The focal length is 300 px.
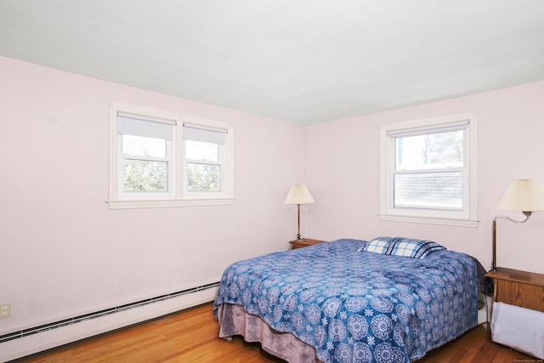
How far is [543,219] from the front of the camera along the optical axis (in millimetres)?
2818

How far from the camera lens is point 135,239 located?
10.0ft

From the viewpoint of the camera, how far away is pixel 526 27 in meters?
1.88

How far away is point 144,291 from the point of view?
122 inches

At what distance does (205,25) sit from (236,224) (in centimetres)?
258

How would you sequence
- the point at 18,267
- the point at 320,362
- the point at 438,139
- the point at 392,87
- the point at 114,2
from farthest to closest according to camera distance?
the point at 438,139, the point at 392,87, the point at 18,267, the point at 320,362, the point at 114,2

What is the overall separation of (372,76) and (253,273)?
2.07 metres

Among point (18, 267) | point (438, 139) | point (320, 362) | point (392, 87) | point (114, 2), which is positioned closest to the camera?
point (114, 2)

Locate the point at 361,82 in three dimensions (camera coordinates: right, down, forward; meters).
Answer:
(0.86, -0.96, 2.88)

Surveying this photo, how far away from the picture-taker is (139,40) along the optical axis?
81.4 inches

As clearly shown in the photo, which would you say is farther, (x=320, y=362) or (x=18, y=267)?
(x=18, y=267)

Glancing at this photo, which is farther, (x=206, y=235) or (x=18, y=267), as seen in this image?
(x=206, y=235)

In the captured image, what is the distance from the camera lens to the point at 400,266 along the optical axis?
8.93ft

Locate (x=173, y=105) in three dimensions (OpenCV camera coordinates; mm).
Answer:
(-1102, -849, 3367)

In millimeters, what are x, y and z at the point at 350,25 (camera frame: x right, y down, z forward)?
(490, -975, 1870)

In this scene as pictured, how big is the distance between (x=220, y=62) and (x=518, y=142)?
9.72 feet

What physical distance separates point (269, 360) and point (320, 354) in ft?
2.18

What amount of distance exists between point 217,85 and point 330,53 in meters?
1.21

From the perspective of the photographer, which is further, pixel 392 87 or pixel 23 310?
pixel 392 87

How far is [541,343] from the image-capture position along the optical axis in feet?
7.67

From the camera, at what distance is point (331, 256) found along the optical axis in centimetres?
317

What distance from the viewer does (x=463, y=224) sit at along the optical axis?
3289 millimetres

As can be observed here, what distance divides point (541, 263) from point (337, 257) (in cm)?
188
